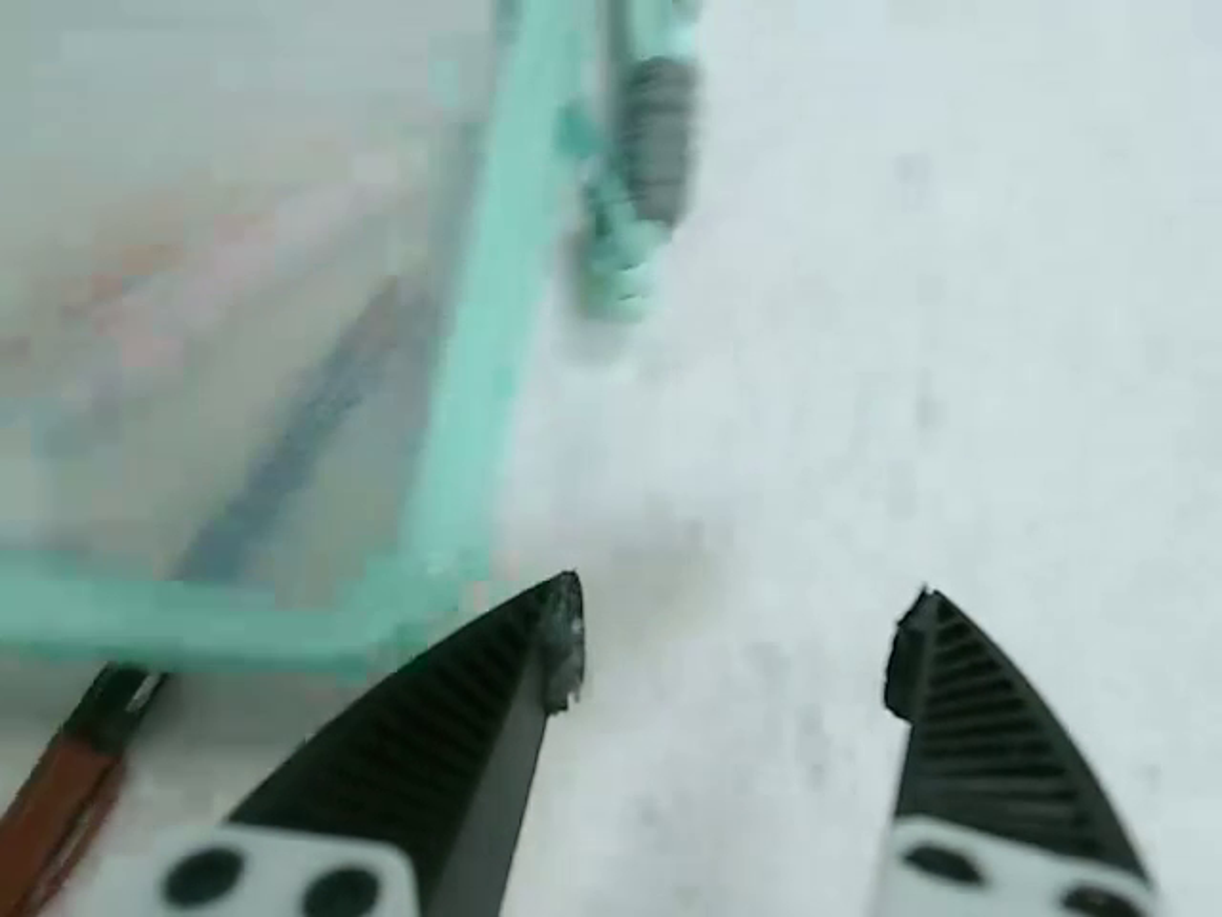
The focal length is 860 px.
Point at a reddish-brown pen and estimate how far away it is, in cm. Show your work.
Location: (58, 812)
Endpoints: (36, 765), (108, 811)
Span in the image = √((108 - 36)² + (811 - 765)²) = 85 px
Real span ≈ 1.6 cm
Distance = focal length · real span / span in the image = 860 · 1.6 / 85 = 16.2 cm
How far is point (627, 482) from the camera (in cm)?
18.1
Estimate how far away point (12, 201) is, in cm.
19.2
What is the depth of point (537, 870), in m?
0.169
